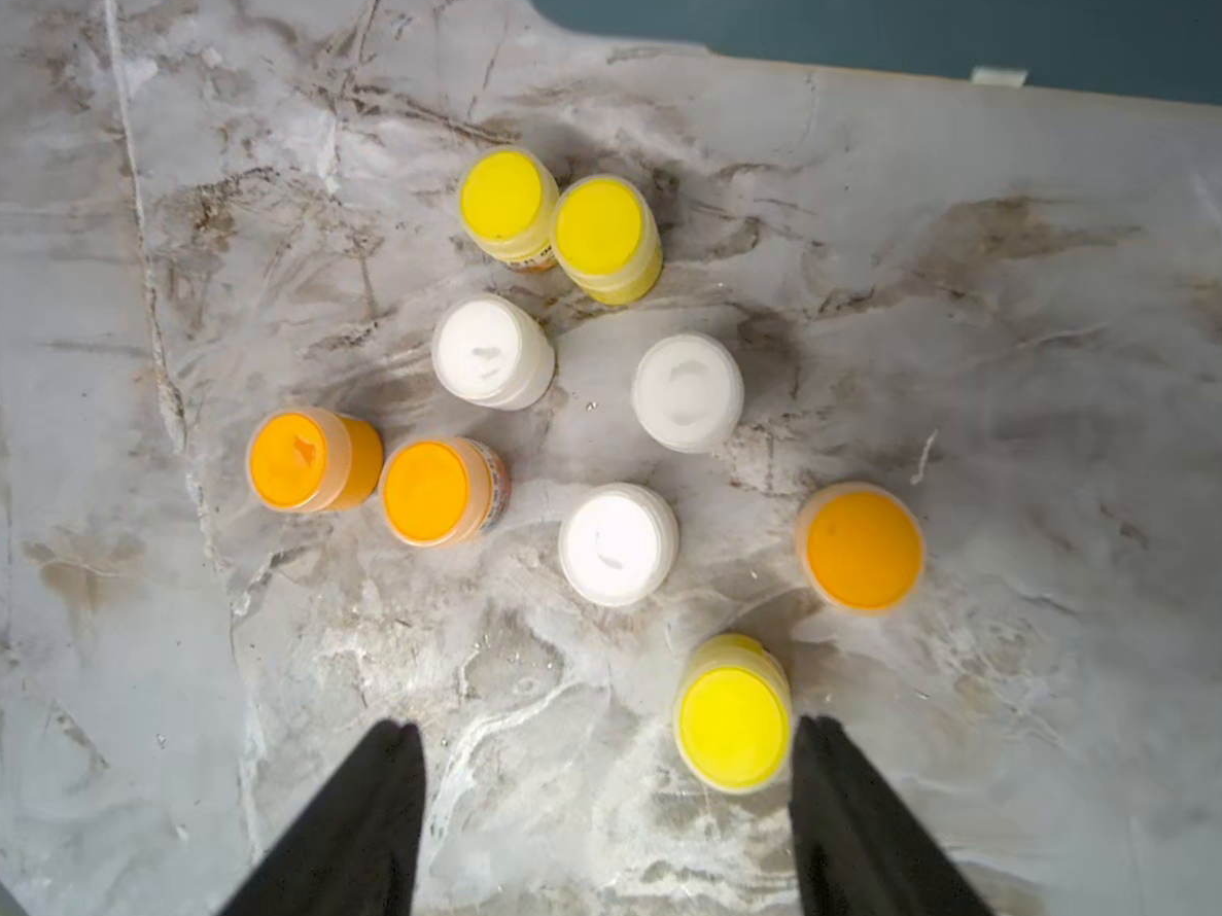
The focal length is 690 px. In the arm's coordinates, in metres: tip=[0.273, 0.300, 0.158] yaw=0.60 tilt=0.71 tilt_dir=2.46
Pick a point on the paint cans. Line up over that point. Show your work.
Paint cans: pixel (617, 543)
Going straight down, the gripper lands at: (710, 619)
Offset right in the image ≈ -0.024 m
Offset up in the image ≈ 0.023 m
Image right, in the arm's axes = (cos(yaw), sin(yaw)) = (cos(0.60), sin(0.60)) = (0.825, 0.565)
Image up, in the arm's axes = (-sin(yaw), cos(yaw)) = (-0.565, 0.825)
Move = offset right × image right + offset up × image up = -0.024 × (0.825, 0.565) + 0.023 × (-0.565, 0.825) = (-0.033, 0.005) m
New position = tip + move = (0.273, 0.300) + (-0.033, 0.005) = (0.240, 0.305) m
Length of the move = √((-0.033)² + 0.005²) = 0.033 m
Lined up to begin with (within 0.02 m)? 0.033 ≥ 0.02, so no
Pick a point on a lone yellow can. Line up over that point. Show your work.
Lone yellow can: pixel (734, 715)
Going straight down, the gripper lands at: (710, 619)
Offset right in the image ≈ 0.009 m
Offset up in the image ≈ -0.020 m
Image right, in the arm's axes = (cos(yaw), sin(yaw)) = (cos(0.60), sin(0.60)) = (0.825, 0.565)
Image up, in the arm's axes = (-sin(yaw), cos(yaw)) = (-0.565, 0.825)
Move = offset right × image right + offset up × image up = 0.009 × (0.825, 0.565) + (-0.020) × (-0.565, 0.825) = (0.019, -0.011) m
New position = tip + move = (0.273, 0.300) + (0.019, -0.011) = (0.292, 0.289) m
Length of the move = √(0.019² + (-0.011)²) = 0.022 m
Lined up to begin with (within 0.02 m)? 0.022 ≥ 0.02, so no
